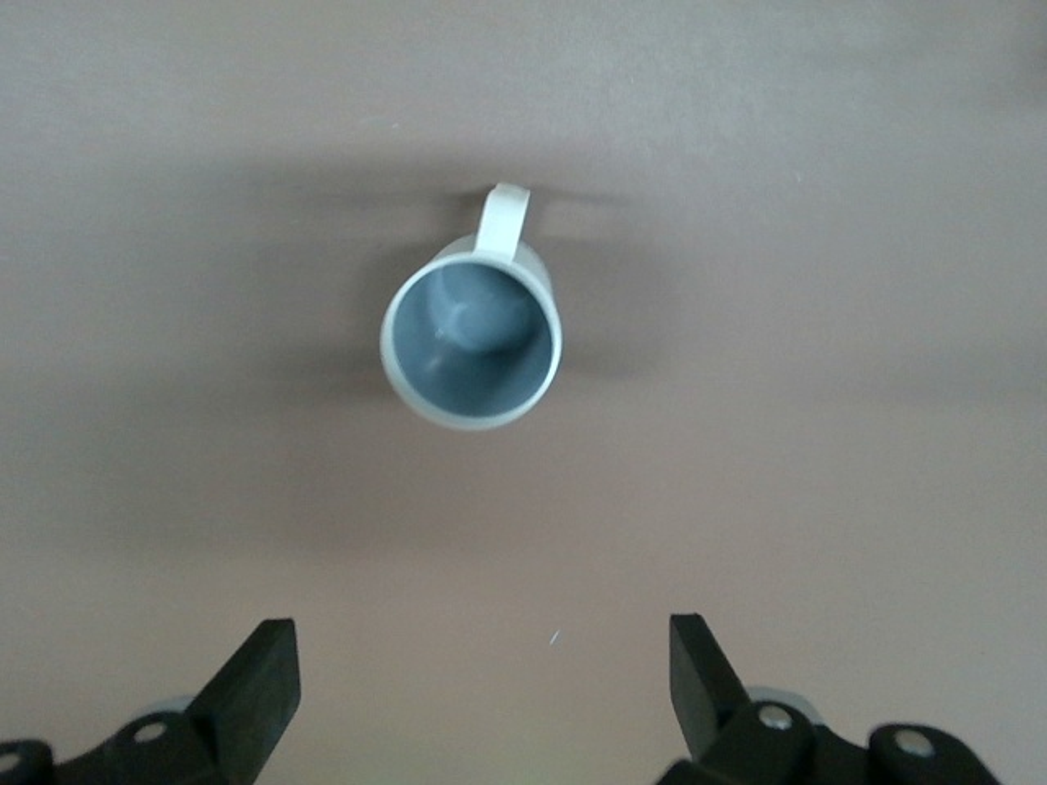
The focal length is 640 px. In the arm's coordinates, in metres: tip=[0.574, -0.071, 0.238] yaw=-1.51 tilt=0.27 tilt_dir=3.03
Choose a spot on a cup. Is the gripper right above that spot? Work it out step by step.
Cup: at (470, 327)
Going straight down, the gripper lands at: (516, 400)
Gap right in the picture ≈ -0.032 m
Gap up in the picture ≈ 0.014 m
Picture right, in the arm's axes = (cos(yaw), sin(yaw)) = (cos(-1.51), sin(-1.51)) = (0.061, -0.998)
Picture up, in the arm's axes = (-sin(yaw), cos(yaw)) = (0.998, 0.061)
Move = gap right · picture right + gap up · picture up = -0.032 · (0.061, -0.998) + 0.014 · (0.998, 0.061) = (0.012, 0.033) m
New position = tip + move = (0.574, -0.071) + (0.012, 0.033) = (0.586, -0.038) m
Distance to move = √(0.012² + 0.033²) = 0.035 m
Lined up (within 0.02 m)? 0.035 ≥ 0.02, so no
